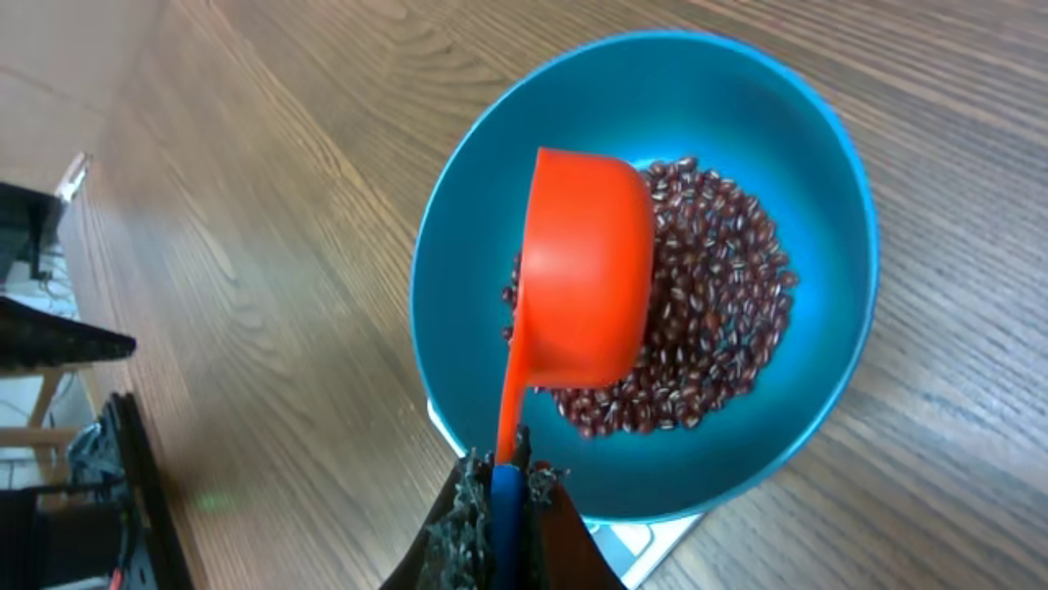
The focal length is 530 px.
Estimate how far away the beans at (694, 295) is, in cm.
21.6
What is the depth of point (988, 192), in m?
0.209
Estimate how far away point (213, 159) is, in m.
0.566
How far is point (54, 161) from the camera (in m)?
0.760
